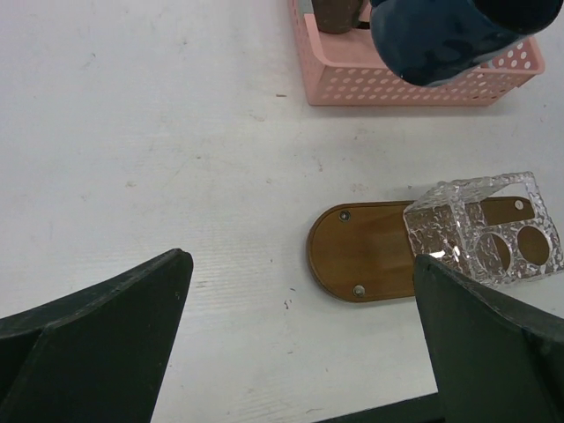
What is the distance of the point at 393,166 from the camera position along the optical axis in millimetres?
446

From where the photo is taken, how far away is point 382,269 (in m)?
0.37

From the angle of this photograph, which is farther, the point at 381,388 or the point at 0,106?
the point at 0,106

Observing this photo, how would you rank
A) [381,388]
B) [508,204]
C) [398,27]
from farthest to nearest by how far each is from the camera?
[508,204] → [381,388] → [398,27]

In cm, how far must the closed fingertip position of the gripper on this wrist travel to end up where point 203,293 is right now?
23.5

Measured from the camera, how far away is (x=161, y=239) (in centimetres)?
37.2

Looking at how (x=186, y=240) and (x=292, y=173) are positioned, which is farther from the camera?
(x=292, y=173)

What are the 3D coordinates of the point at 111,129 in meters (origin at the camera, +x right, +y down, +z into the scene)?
(-0.171, -0.082, 0.398)

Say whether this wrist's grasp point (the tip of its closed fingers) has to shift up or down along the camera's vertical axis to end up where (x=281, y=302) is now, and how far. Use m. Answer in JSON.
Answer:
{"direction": "down", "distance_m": 0.070}

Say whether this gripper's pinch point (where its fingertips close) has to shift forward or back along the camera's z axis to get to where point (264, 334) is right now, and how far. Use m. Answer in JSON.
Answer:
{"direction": "forward", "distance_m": 0.211}

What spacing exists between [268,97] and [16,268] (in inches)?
11.67

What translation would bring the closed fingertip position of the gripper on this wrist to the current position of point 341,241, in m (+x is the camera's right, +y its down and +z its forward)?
(0.052, 0.011, 0.225)

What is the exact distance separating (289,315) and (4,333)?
12.33 inches

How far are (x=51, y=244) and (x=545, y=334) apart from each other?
1.254 ft

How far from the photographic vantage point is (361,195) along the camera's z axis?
0.43m

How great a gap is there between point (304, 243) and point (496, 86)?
314 mm

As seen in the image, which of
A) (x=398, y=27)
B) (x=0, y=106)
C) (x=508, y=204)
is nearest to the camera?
(x=398, y=27)

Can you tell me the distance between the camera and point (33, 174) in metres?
0.37

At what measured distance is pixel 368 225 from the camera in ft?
1.26

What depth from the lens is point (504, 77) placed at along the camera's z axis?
1.428ft

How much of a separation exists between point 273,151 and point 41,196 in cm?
22.5

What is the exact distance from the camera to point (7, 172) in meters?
0.37

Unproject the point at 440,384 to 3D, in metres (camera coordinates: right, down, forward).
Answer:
(0.049, 0.054, 0.113)

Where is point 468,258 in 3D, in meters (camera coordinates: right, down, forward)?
(0.155, 0.039, 0.303)

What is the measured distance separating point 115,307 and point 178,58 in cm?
40.1

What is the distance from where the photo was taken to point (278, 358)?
355 millimetres

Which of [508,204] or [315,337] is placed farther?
[508,204]
